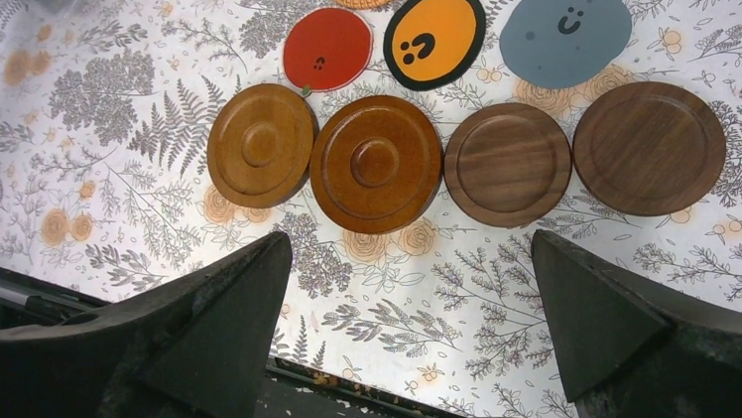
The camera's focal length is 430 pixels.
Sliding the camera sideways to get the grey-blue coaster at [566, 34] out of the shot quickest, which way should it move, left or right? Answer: left
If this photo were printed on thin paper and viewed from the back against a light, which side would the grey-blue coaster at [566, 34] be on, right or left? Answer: left
